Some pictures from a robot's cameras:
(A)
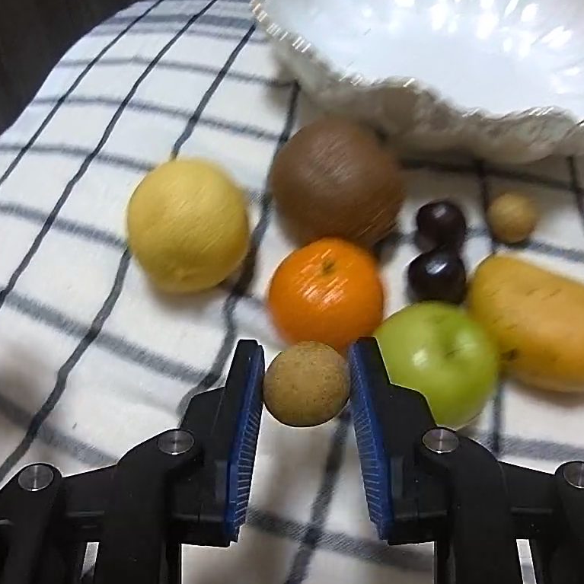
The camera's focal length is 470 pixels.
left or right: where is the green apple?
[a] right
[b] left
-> [a] right
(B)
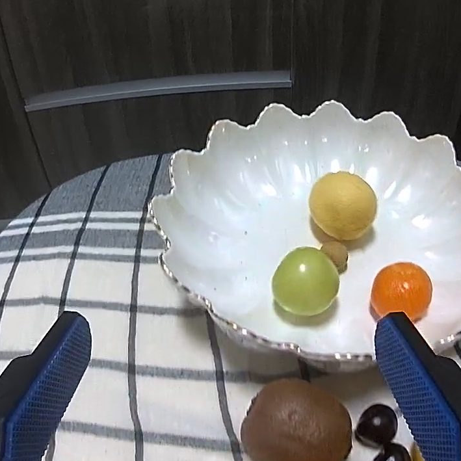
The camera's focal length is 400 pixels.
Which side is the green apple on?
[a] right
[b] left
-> [a] right
